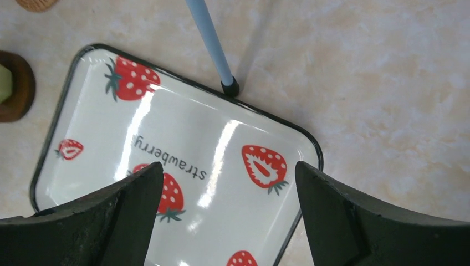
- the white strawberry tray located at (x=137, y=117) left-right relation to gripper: Left.
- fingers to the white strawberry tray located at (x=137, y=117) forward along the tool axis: 0.145 metres.
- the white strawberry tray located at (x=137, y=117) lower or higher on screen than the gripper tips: Higher.
